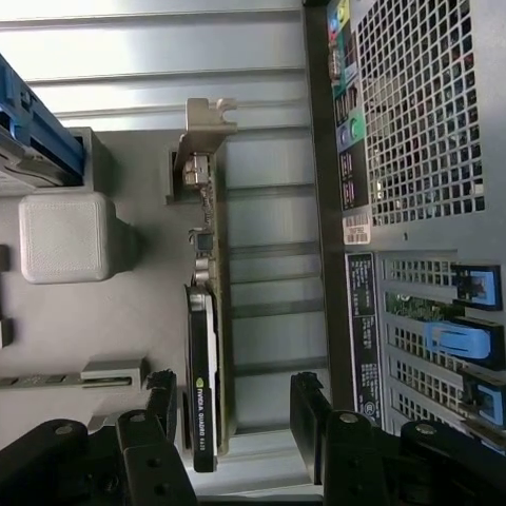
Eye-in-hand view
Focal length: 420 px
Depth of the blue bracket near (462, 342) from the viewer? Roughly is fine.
15 cm
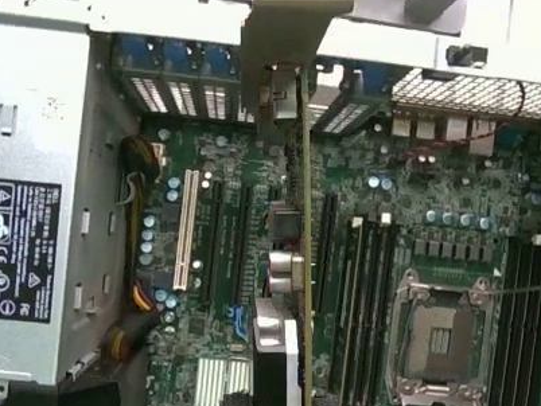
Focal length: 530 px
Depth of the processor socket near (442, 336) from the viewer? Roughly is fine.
40 cm
